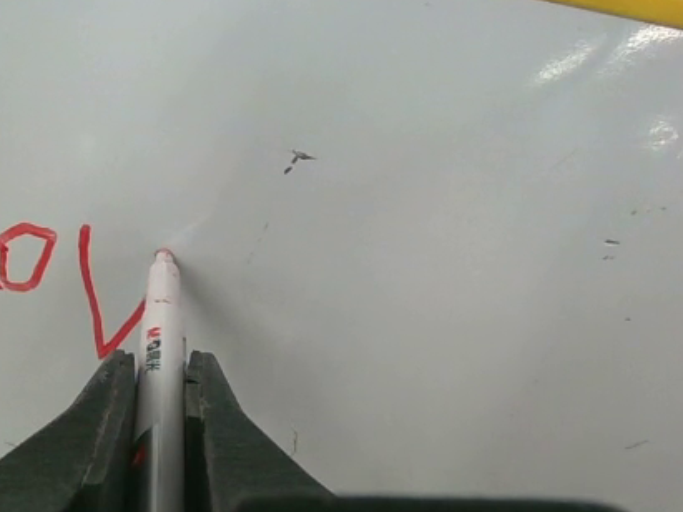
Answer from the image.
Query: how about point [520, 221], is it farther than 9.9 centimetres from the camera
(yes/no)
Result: Yes
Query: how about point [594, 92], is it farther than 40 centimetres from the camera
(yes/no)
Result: No
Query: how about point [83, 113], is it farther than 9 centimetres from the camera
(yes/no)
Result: Yes
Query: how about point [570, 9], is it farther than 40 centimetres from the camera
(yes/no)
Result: No
